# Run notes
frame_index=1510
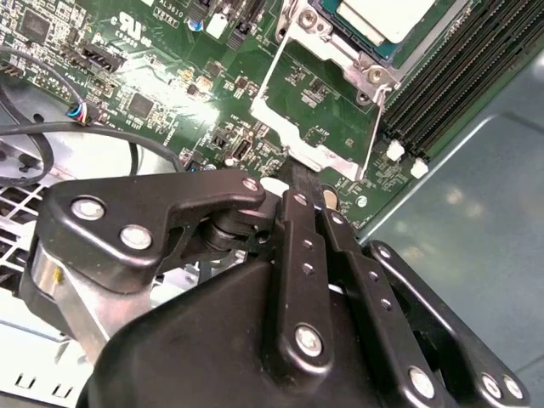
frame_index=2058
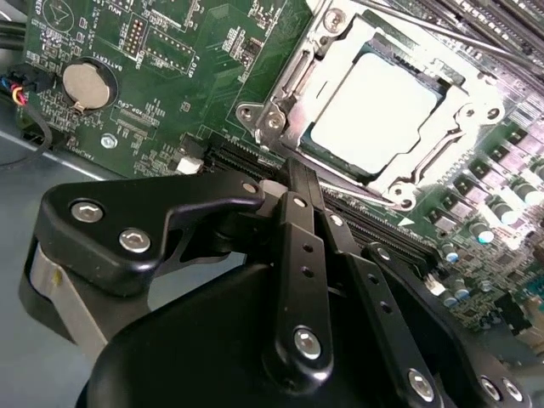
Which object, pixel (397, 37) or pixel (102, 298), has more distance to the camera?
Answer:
pixel (397, 37)
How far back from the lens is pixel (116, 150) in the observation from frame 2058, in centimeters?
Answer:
16.7
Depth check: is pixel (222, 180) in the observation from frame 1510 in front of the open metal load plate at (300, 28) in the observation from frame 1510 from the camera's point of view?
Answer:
Yes.
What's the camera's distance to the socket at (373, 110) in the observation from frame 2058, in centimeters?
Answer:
14.2
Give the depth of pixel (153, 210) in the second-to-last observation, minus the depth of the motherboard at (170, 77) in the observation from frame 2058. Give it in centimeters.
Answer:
-6.7
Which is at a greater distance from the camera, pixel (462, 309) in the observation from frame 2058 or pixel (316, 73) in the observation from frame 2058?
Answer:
pixel (462, 309) in the observation from frame 2058
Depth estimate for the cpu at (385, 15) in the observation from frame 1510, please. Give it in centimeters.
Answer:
16.0
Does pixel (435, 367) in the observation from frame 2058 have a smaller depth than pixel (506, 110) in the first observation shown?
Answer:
Yes.
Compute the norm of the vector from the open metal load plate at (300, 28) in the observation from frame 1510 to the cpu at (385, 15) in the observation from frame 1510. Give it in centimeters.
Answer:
4.1
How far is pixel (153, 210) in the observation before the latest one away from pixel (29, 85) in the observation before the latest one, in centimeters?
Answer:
16.9
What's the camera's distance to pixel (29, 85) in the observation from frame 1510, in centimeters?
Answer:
18.9
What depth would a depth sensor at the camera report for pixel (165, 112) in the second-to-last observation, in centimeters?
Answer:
18.9
